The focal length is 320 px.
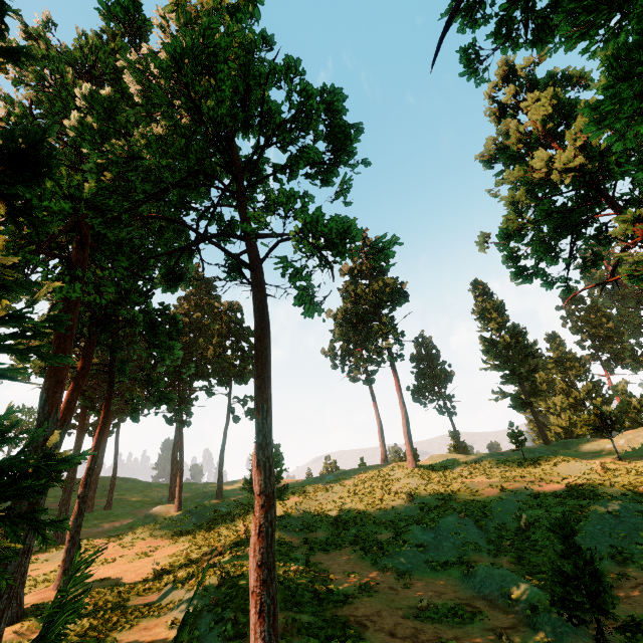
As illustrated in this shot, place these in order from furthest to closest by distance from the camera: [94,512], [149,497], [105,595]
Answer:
[149,497], [94,512], [105,595]

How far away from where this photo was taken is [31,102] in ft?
44.7

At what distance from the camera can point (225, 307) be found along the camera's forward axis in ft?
141

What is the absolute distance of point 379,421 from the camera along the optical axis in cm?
4534

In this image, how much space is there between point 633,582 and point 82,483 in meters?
26.2

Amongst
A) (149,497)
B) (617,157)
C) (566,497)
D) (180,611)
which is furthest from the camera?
(149,497)

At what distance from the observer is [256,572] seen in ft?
23.4

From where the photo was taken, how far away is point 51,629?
169 cm

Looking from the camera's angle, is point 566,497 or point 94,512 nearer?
point 566,497

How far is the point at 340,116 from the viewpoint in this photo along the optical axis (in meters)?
9.92

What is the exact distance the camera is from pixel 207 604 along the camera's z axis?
476 inches

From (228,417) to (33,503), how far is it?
3094cm

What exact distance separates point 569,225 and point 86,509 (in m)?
51.9

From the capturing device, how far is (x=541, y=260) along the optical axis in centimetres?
1619

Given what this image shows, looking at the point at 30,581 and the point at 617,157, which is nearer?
the point at 617,157

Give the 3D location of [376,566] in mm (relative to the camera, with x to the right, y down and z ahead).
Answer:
(2690, 12020, 15797)

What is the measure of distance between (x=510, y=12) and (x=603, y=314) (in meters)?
65.1

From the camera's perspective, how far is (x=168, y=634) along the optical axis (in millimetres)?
11375

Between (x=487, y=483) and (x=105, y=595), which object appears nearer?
(x=105, y=595)

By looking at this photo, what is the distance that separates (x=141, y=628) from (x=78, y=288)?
1261 cm

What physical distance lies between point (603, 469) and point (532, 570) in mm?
13129

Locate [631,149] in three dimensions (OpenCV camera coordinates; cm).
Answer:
(1121, -623, 1162)

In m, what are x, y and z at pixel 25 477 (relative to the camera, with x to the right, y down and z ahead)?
(-3.56, 1.88, 3.86)
